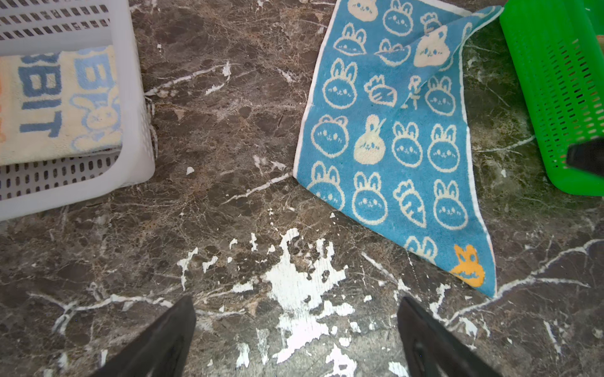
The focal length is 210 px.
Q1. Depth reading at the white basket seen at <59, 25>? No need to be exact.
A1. 256 mm.

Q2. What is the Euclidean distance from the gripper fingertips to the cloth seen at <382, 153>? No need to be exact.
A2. Distance is 254 mm.

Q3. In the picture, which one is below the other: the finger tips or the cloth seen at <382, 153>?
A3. The finger tips appear below the cloth seen at <382, 153> in the picture.

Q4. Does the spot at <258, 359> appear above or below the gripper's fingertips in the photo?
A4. In the photo, the spot at <258, 359> is below the gripper's fingertips.

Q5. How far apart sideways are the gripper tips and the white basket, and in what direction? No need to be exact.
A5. Probably 280 mm left.

